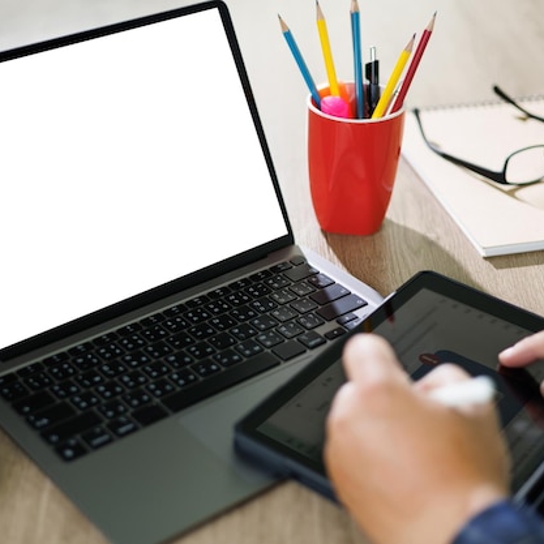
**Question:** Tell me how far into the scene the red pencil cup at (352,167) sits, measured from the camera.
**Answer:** About 1029 mm.

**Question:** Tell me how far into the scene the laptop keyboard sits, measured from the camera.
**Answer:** About 893 mm.

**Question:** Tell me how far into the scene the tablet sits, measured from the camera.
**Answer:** About 884 mm.

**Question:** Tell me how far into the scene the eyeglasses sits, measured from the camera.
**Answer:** About 1172 mm.

